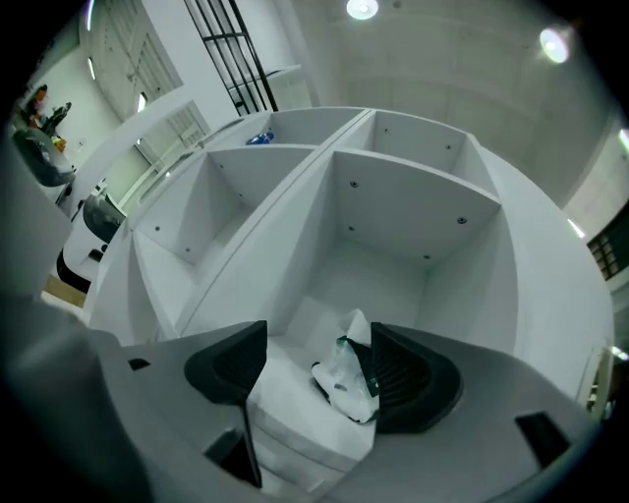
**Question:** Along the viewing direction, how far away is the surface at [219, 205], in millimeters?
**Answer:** The surface at [219, 205] sits about 456 mm away.

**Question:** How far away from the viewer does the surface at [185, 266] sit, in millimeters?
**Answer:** Looks like 379 mm.

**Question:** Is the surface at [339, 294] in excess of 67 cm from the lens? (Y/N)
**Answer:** N

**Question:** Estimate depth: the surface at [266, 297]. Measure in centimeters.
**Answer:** Approximately 19 cm.

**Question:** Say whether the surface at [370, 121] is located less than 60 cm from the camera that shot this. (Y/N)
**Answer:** Y

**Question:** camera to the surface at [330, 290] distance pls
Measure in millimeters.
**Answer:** Close to 336 mm.

